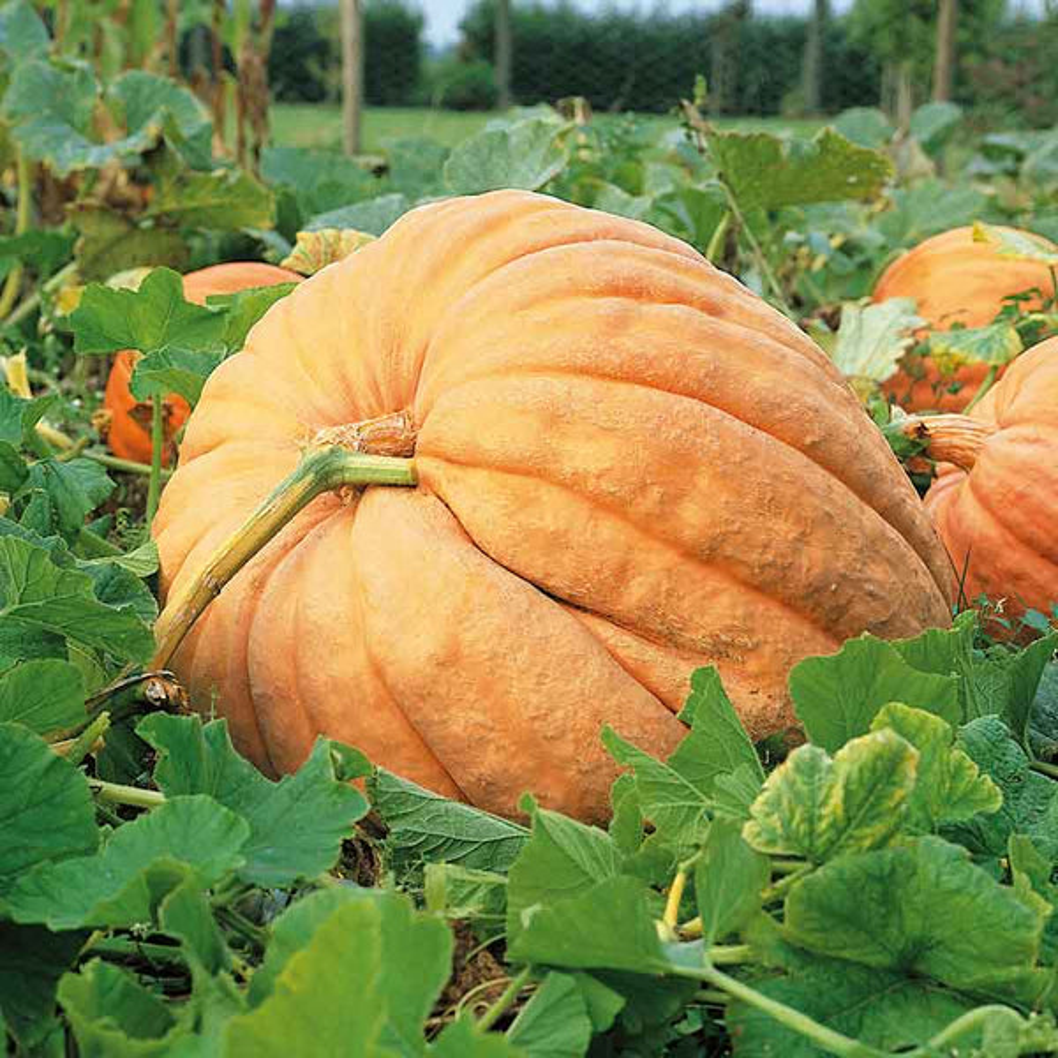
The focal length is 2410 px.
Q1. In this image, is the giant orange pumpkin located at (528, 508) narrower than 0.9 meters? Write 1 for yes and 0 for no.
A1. 1

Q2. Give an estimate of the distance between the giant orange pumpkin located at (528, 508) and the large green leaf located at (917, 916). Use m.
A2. approx 0.59 meters

